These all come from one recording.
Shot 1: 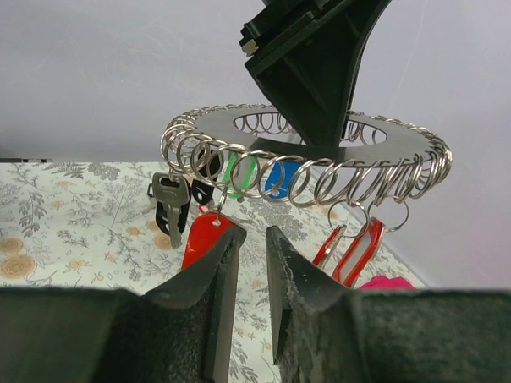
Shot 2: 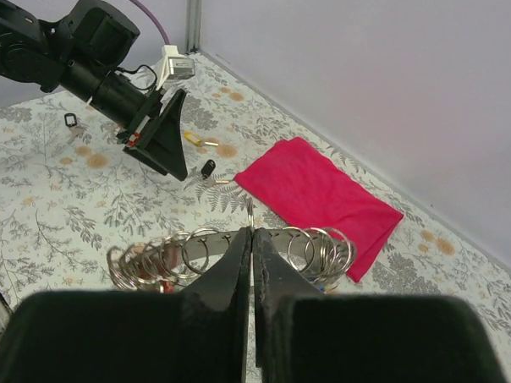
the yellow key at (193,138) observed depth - 74 cm.
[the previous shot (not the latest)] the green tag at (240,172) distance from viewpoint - 14 cm.
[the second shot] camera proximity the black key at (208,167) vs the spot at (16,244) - The spot at (16,244).
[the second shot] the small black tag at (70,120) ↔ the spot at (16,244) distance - 30 cm.
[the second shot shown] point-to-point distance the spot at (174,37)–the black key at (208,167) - 54 cm.
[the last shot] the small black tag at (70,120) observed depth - 70 cm.
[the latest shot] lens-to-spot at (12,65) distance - 36 cm.
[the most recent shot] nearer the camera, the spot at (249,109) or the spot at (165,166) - The spot at (165,166).
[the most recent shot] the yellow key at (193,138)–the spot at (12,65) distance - 40 cm.
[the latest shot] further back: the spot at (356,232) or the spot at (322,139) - The spot at (322,139).
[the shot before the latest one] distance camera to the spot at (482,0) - 58 cm.
